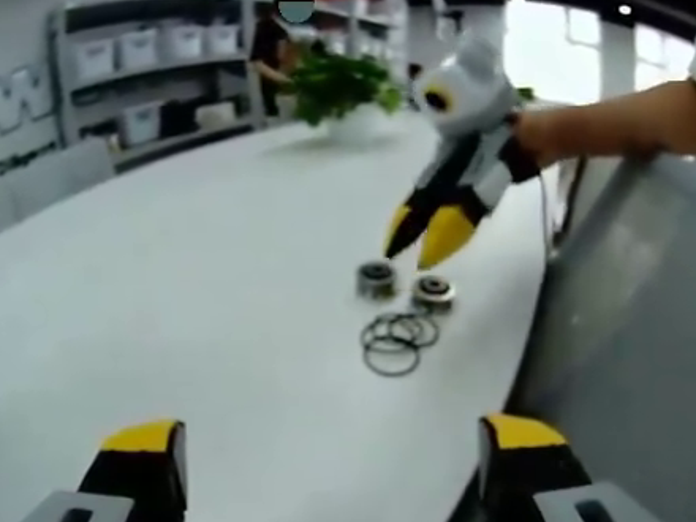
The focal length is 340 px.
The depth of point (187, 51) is 1.78 meters.
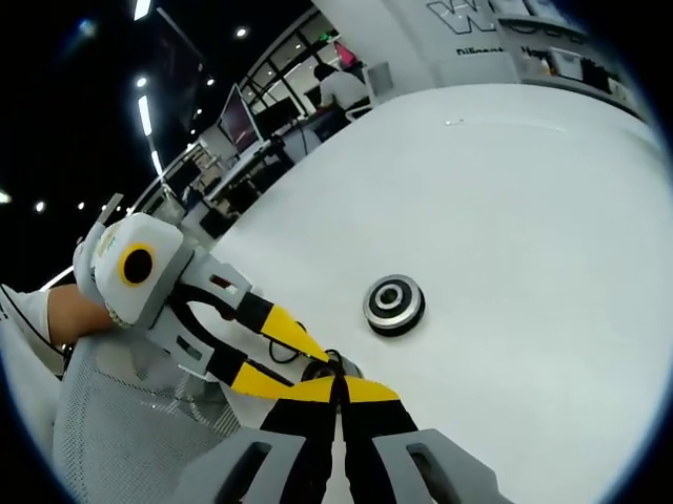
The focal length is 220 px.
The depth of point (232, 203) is 3.32 meters.
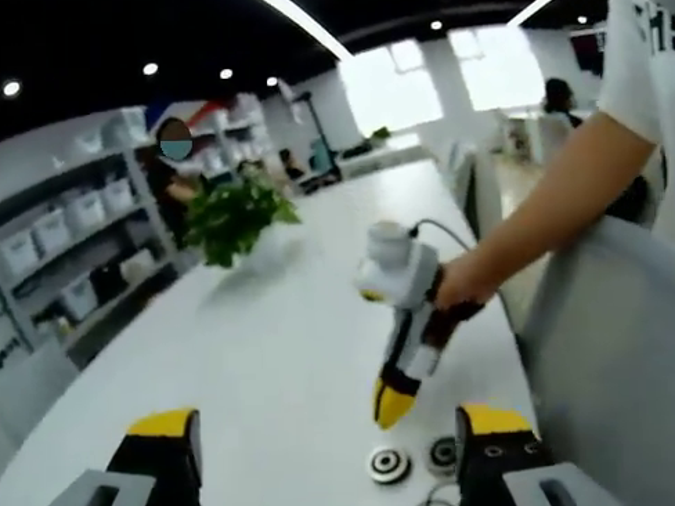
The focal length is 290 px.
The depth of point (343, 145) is 5.04 meters.
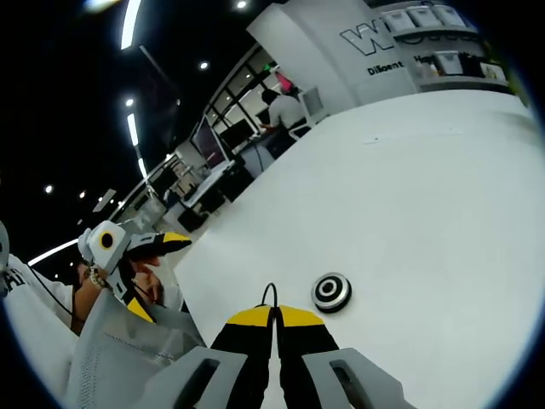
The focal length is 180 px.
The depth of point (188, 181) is 4.22 meters.
